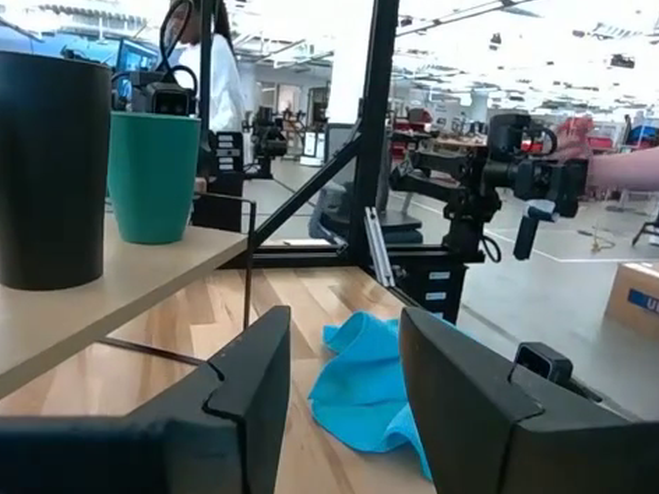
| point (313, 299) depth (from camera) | 66 cm |
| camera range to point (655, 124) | 495 cm |
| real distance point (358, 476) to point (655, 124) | 596 cm |
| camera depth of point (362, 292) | 71 cm |
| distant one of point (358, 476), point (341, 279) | point (341, 279) |
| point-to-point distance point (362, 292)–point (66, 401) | 44 cm |
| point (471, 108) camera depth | 504 cm |
